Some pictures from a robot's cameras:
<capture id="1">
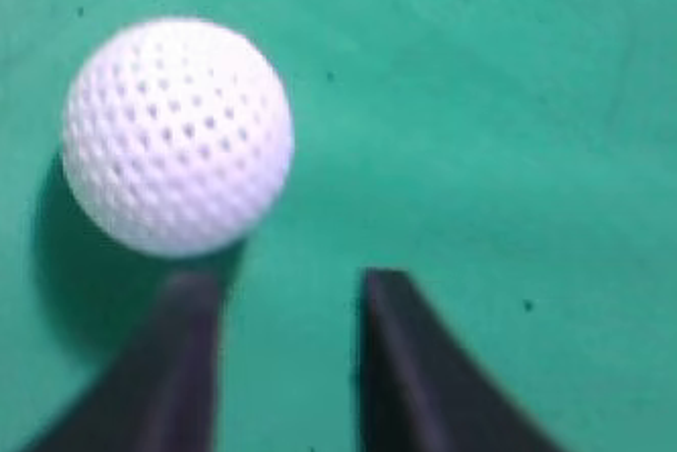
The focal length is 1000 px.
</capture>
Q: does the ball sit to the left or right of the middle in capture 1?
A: left
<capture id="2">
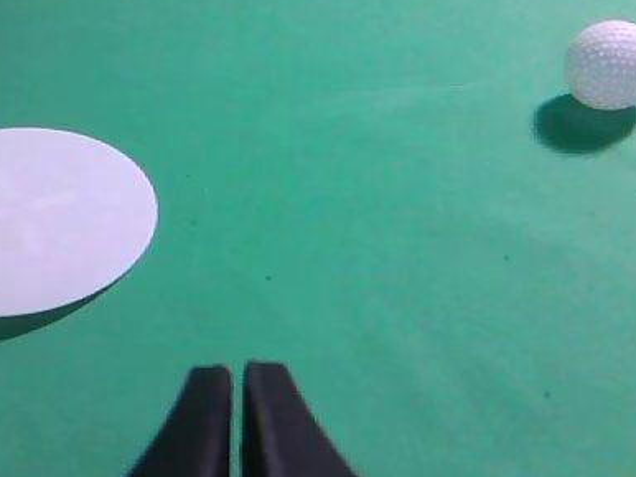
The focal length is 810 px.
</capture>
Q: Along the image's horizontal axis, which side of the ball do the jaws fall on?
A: left
